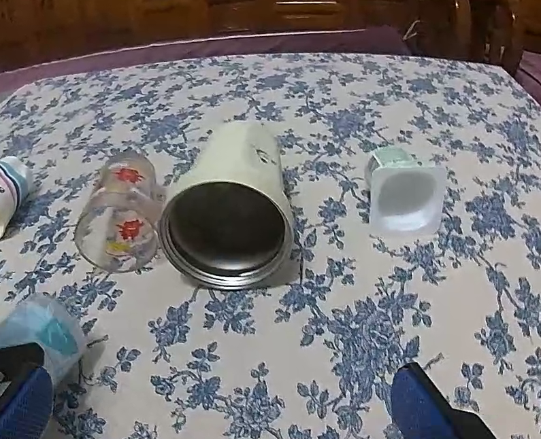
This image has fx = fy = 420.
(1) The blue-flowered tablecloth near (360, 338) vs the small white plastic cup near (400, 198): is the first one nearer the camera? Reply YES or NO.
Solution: YES
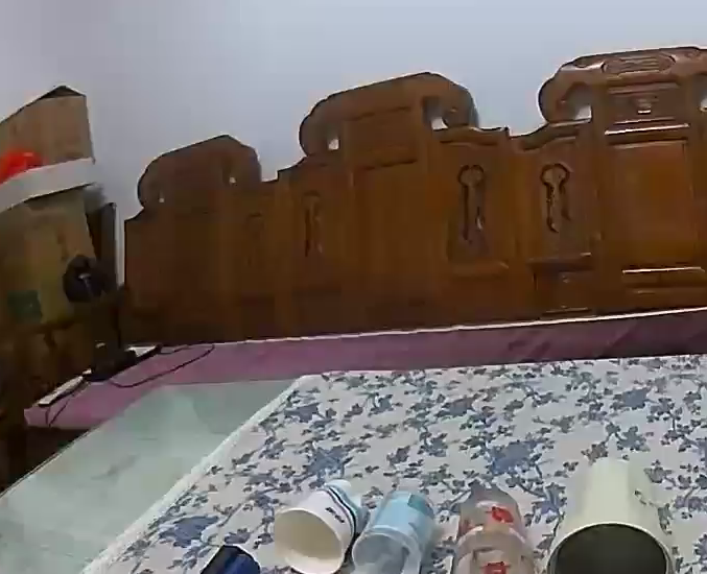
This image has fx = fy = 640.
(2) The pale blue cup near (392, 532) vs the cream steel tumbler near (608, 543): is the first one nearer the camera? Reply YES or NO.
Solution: NO
